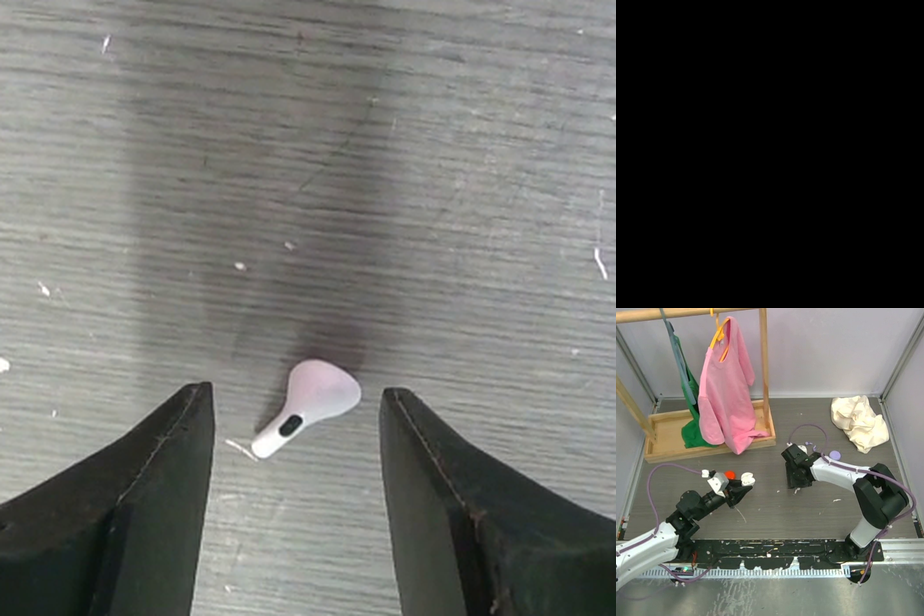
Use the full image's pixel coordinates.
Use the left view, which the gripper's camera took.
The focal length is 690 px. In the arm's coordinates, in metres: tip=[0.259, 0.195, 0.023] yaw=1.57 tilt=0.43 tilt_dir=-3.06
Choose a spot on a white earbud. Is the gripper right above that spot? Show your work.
White earbud: pixel (308, 404)
Going straight down, the gripper lands at: (297, 379)
Gap right in the image ≈ 0.002 m
Gap up in the image ≈ -0.006 m
Image right, in the arm's axes = (cos(yaw), sin(yaw)) = (cos(1.57), sin(1.57)) = (0.001, 1.000)
Image up, in the arm's axes = (-sin(yaw), cos(yaw)) = (-1.000, 0.001)
Move = gap right × image right + gap up × image up = 0.002 × (0.001, 1.000) + (-0.006) × (-1.000, 0.001) = (0.006, 0.002) m
Target = tip + move = (0.259, 0.195) + (0.006, 0.002) = (0.265, 0.197) m
Length of the move = √(0.006² + 0.002²) = 0.006 m
Lined up (within 0.02 m)? 0.006 < 0.02, so yes
